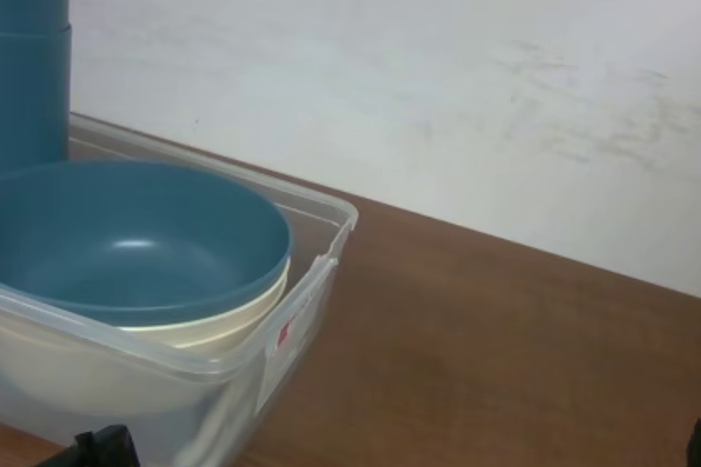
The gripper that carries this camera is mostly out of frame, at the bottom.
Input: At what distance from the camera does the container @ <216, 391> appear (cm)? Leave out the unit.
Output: 22.9
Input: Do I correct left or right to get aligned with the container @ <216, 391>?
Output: left
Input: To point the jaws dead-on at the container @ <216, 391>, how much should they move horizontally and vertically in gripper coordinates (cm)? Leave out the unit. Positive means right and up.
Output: -7.8, -7.6
